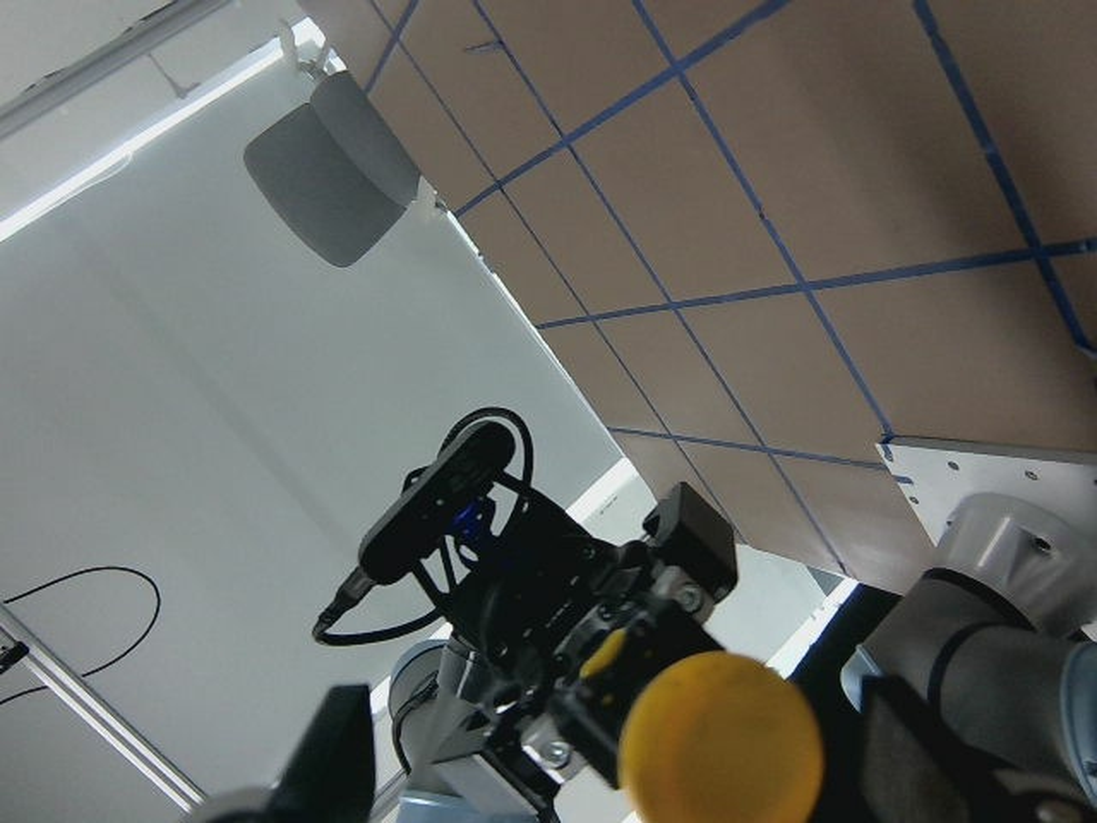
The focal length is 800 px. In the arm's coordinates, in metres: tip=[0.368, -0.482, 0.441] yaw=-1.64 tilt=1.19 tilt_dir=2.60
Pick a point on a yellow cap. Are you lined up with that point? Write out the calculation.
Yellow cap: at (722, 746)
Going straight down, the gripper lands: right of the picture
Offset right in the picture ~ 0.023 m, after correcting for the viewing angle (in raw pixels, the point is left of the landing spot)
Offset up in the picture ~ -0.031 m
Picture right, in the arm's axes = (cos(yaw), sin(yaw)) = (cos(-1.64), sin(-1.64)) = (-0.069, -0.998)
Picture up, in the arm's axes = (-sin(yaw), cos(yaw)) = (0.998, -0.069)
Move = offset right * picture right + offset up * picture up = 0.023 * (-0.069, -0.998) + (-0.031) * (0.998, -0.069) = (-0.033, -0.021) m
New position = tip + move = (0.368, -0.482) + (-0.033, -0.021) = (0.335, -0.503) m
Distance to move = sqrt((-0.033)**2 + (-0.021)**2) = 0.039 m
Lined up (within 0.02 m)? 0.039 >= 0.02, so no
